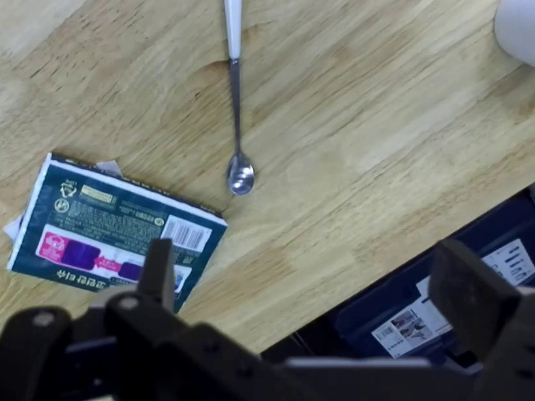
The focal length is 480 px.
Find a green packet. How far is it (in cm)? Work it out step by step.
Pixel: (95, 218)
Edges: (27, 209), (202, 270)
Size in pixels = √((202 − 27)² + (270 − 209)²) = 185 px
True size ≈ 15.8 cm
Depth = focal length × true size ÷ size in pixels = 480 × 15.8 ÷ 185 = 41.0 cm
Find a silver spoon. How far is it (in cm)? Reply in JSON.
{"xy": [240, 169], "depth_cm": 40.5}
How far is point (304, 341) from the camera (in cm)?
94.5
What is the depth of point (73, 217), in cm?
38.6
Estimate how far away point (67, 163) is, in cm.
37.5
